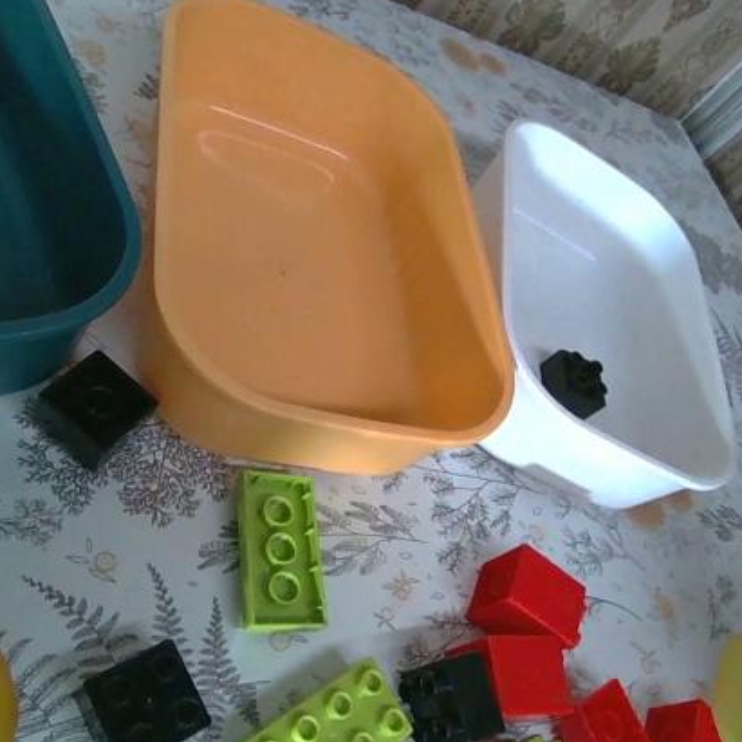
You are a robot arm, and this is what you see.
From the wrist camera view, can you tell which is longer in reality, the orange tub at 325,333 or the square black brick at 92,405? orange tub
If the robot picked up the white tub at 598,275 and carried it to the square black brick at 92,405, would that object end up farther from the camera or closer to it than where it started? closer
Going by the image alone, is the white tub at 598,275 on the right or the left of the orange tub at 325,333? right
In comparison with the square black brick at 92,405, is the orange tub at 325,333 positioned left or right in the photo? right
